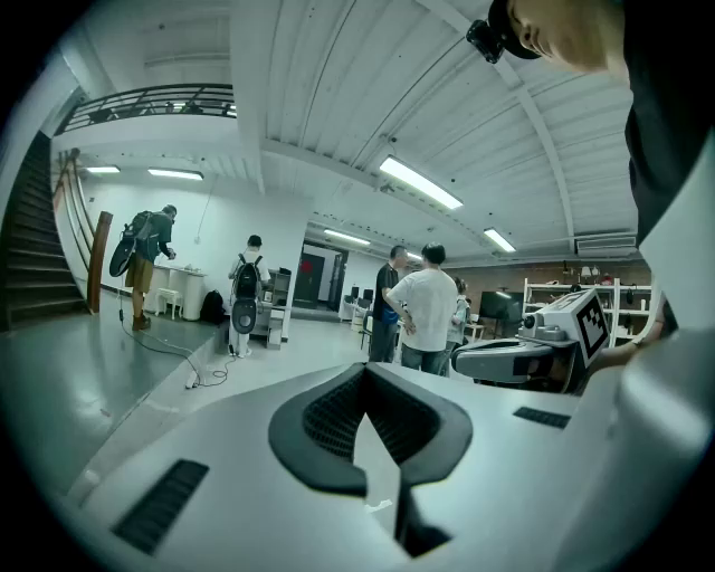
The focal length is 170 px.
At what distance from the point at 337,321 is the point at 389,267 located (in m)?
4.257

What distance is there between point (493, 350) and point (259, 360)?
2.624m

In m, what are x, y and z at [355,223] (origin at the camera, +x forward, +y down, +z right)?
(4.123, -1.468, -0.086)

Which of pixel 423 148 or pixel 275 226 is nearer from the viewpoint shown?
pixel 423 148

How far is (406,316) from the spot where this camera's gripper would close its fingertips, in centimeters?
134.5

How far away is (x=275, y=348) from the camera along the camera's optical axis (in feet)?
8.240

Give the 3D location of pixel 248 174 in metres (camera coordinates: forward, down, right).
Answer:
(2.335, -1.873, -1.928)

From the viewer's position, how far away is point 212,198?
7.319 feet

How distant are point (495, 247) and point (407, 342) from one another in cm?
420.4

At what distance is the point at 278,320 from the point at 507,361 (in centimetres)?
287.2

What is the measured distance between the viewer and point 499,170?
4.839 ft

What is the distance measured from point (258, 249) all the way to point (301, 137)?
1.531 meters

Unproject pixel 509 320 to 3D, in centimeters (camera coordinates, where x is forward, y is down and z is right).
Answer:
(335.2, 95.9, 378.5)

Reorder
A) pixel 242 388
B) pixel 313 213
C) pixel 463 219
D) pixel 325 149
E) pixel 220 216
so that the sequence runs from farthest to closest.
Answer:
pixel 313 213, pixel 463 219, pixel 220 216, pixel 325 149, pixel 242 388

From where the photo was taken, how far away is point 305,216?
10.111 ft

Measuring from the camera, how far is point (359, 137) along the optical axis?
156.6cm

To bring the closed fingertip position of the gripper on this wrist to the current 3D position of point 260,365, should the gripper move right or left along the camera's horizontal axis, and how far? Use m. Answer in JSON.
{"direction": "left", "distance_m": 1.291}

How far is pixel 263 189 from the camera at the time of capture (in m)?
2.463

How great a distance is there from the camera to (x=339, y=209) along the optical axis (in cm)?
346.8

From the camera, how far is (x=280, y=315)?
2.558 m

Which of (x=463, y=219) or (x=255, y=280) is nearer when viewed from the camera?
(x=255, y=280)

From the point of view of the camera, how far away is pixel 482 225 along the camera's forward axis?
2.916 meters

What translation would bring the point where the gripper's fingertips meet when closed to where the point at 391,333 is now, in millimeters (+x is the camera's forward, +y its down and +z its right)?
(1781, 545, 367)

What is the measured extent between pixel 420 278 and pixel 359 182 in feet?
5.439

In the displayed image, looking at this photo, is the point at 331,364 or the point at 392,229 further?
the point at 392,229

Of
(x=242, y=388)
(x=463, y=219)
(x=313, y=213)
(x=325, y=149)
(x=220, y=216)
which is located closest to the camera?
(x=242, y=388)

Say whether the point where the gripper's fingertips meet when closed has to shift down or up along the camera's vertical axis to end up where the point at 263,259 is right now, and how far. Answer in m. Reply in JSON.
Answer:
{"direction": "up", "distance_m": 0.349}
